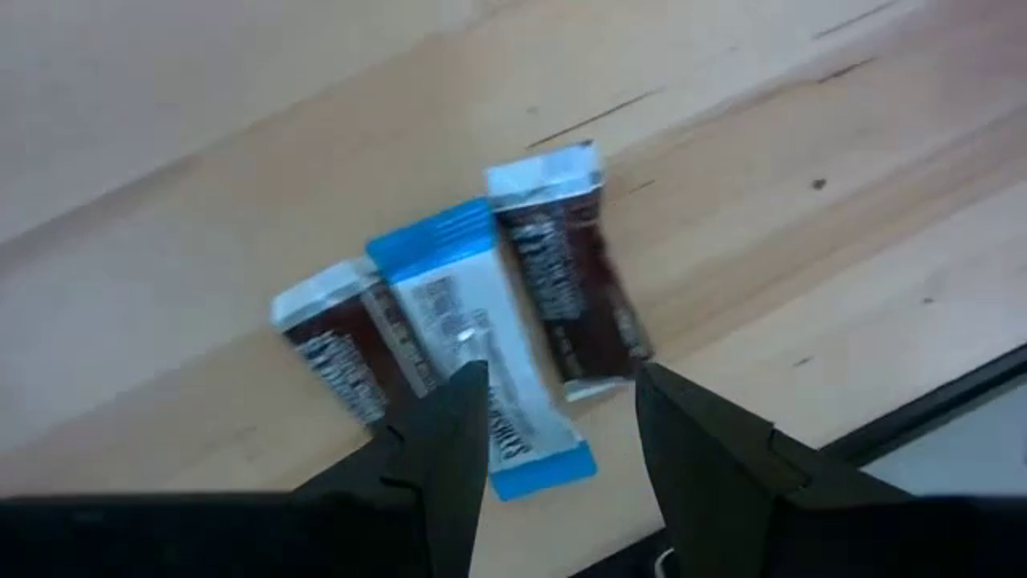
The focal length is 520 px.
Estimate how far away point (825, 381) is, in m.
0.19
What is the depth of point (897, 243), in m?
0.18
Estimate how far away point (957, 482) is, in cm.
22.1
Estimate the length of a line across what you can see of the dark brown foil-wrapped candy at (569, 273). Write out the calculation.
Physical size ~ 7.0 cm
Opposite edges: (538, 156), (601, 389)
Apparent size = sqrt((601 - 538)**2 + (389 - 156)**2) = 241 px
